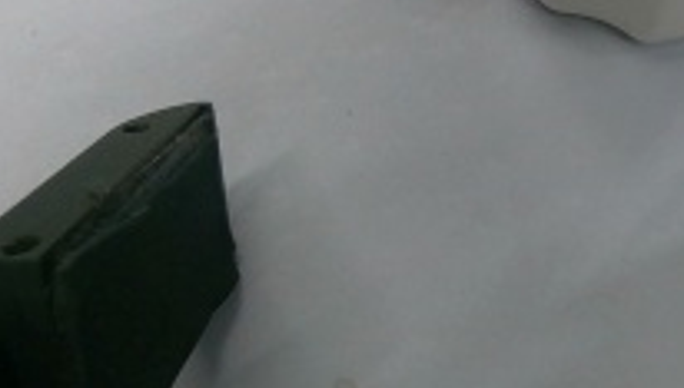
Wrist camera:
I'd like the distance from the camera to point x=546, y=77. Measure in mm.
109 mm.
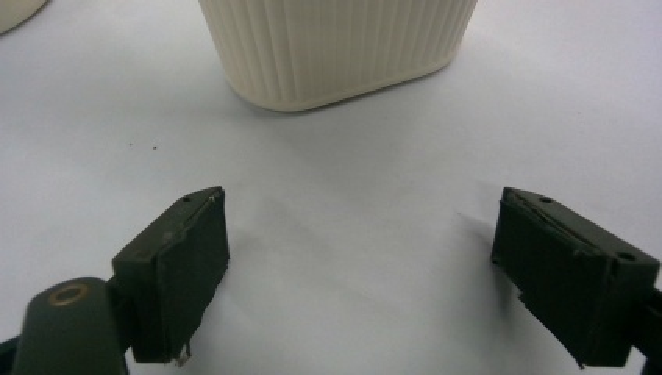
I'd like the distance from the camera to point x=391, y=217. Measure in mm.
110 mm.
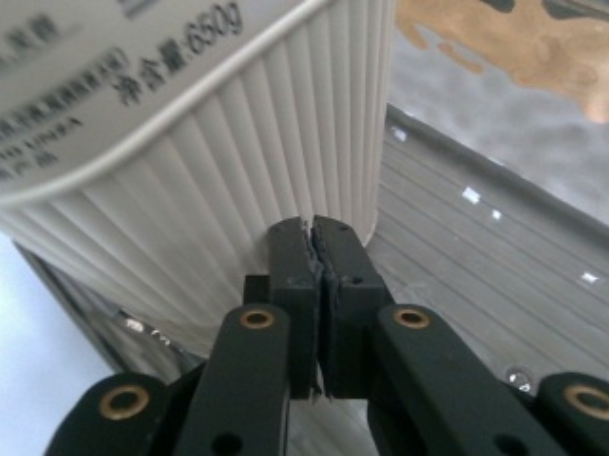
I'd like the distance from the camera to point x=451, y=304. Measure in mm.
161 mm.
